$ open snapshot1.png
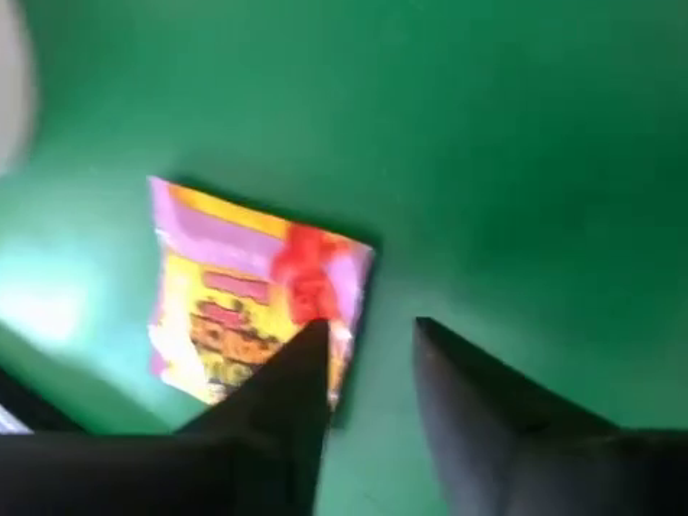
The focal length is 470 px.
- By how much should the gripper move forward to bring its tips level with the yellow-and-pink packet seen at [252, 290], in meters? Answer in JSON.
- {"result_m": 0.042}
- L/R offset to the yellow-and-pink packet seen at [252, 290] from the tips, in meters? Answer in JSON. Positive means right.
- {"right_m": -0.037}
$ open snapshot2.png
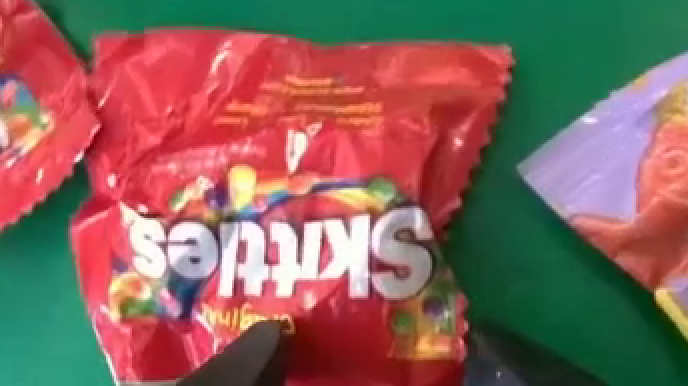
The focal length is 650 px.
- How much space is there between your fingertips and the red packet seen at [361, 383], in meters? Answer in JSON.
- {"result_m": 0.006}
